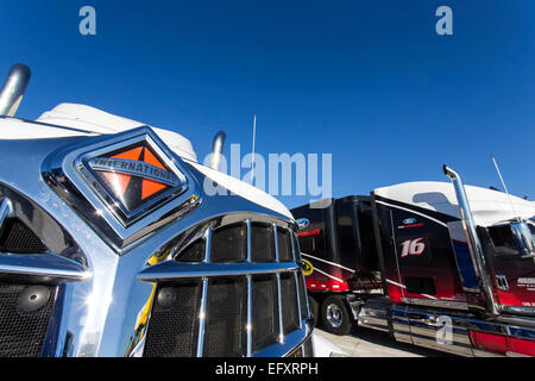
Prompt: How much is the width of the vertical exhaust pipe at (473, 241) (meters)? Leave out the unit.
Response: 0.17

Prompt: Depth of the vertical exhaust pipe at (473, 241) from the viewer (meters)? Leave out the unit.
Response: 4.34

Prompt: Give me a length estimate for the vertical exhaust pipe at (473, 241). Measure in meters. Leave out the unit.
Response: 2.41

